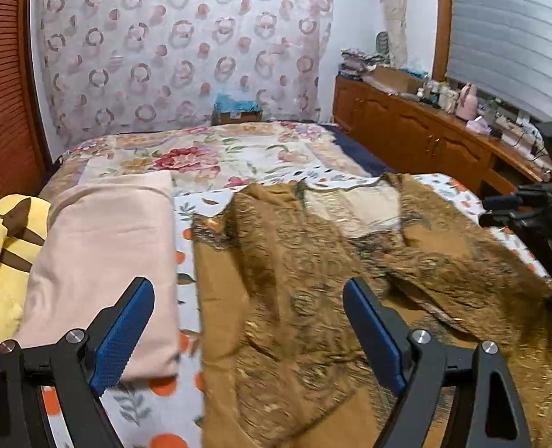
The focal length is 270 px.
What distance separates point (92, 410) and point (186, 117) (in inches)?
81.56

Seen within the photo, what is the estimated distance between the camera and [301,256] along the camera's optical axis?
227 mm

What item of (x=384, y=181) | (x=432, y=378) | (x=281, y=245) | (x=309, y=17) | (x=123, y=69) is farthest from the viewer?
(x=309, y=17)

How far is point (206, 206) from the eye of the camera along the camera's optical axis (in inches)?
12.78

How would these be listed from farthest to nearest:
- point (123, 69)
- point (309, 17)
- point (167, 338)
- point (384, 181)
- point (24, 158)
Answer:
point (309, 17)
point (123, 69)
point (24, 158)
point (384, 181)
point (167, 338)

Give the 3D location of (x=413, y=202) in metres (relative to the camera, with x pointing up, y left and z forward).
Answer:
(0.029, -0.201, 0.355)

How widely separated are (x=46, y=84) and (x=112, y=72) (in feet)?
1.872

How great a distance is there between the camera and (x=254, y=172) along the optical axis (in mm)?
957

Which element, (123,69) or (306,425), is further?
(123,69)

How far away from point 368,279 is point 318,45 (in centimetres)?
212.8

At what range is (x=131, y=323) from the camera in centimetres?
8.2

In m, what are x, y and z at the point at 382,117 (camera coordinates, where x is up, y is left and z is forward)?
(0.718, -0.753, 1.661)

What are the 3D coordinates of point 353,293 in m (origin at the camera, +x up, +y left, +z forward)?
(-0.028, -0.032, 0.104)

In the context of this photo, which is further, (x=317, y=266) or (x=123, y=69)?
(x=123, y=69)

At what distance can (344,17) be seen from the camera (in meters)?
1.694

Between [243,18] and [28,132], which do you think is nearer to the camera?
[28,132]

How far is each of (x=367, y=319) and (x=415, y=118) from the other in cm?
167.8

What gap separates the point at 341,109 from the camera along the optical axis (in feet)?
6.882

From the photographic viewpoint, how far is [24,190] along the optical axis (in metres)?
0.688

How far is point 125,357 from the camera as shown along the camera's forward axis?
75 millimetres

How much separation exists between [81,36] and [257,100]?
4.793 feet

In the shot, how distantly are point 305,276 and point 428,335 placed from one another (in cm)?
14.6

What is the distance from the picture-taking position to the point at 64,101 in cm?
138.3
